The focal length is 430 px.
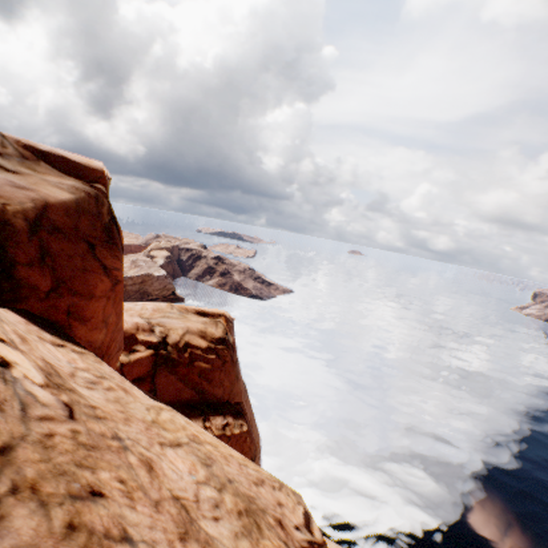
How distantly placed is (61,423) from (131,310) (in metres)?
23.3

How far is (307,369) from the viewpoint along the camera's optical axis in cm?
7923

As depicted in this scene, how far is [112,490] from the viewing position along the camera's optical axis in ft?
15.5

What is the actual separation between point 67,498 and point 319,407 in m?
63.6

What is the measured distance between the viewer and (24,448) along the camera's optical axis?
4.06 m

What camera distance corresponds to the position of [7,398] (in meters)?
4.50

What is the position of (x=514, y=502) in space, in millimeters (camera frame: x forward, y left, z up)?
(51538, -27089, -26547)

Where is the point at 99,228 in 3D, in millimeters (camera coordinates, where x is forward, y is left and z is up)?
(11125, 4818, 1218)

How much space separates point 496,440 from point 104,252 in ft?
237

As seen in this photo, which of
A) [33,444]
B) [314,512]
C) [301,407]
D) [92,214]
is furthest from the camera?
[301,407]

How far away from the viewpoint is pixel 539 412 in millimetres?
83156

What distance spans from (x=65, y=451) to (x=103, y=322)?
617 centimetres

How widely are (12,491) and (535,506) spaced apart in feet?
207

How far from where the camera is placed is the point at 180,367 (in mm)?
24731

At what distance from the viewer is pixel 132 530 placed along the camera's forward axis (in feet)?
14.5

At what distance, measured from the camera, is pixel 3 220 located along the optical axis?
26.5 ft

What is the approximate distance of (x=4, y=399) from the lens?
4.45 meters

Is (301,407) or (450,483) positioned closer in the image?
(450,483)

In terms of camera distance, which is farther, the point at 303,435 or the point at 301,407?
the point at 301,407

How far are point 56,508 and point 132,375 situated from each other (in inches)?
755

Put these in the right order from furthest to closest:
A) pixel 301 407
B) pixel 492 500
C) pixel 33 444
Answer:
pixel 301 407 → pixel 492 500 → pixel 33 444

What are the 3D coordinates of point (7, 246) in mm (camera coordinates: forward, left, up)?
(7835, 5309, 528)

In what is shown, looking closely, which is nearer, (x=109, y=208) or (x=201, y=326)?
(x=109, y=208)
